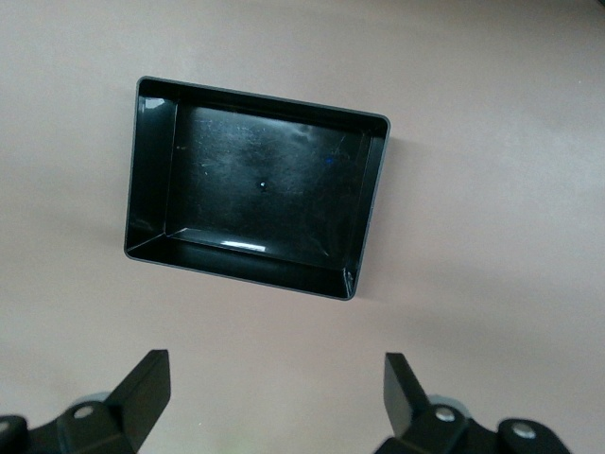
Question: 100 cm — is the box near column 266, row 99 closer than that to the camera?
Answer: yes

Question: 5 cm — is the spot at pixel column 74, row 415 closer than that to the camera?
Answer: no

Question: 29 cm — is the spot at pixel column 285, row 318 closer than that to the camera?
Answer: no

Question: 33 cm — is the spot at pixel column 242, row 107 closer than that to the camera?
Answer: no

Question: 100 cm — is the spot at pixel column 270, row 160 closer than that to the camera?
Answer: yes

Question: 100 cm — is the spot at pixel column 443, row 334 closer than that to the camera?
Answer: yes

